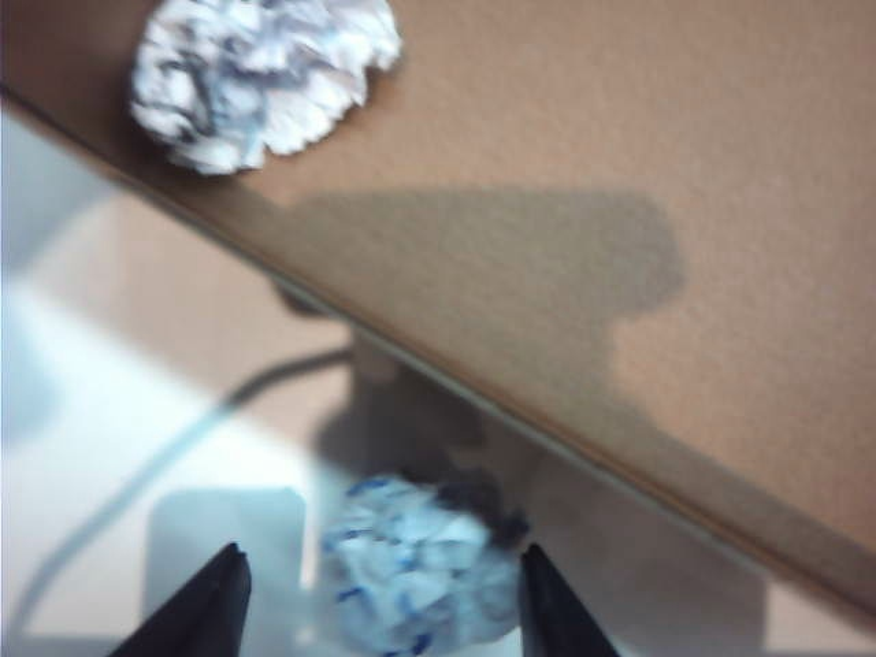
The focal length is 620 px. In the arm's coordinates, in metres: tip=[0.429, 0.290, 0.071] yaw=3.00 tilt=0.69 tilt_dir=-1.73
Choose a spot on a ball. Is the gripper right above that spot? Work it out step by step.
Ball: at (409, 563)
Where the gripper would land: (391, 558)
Error right in the image ≈ 0.003 m
Error up in the image ≈ -0.001 m
Image right, in the arm's axes = (cos(yaw), sin(yaw)) = (cos(3.00), sin(3.00)) = (-0.990, 0.141)
Image up, in the arm's axes = (-sin(yaw), cos(yaw)) = (-0.141, -0.990)
Move = error right × image right + error up × image up = 0.003 × (-0.990, 0.141) + (-0.001) × (-0.141, -0.990) = (-0.003, 0.001) m
Target = tip + move = (0.429, 0.290) + (-0.003, 0.001) = (0.426, 0.291) m
Length of the move = √((-0.003)² + 0.001²) = 0.003 m
Lined up (within 0.02 m)? 0.003 < 0.02, so yes
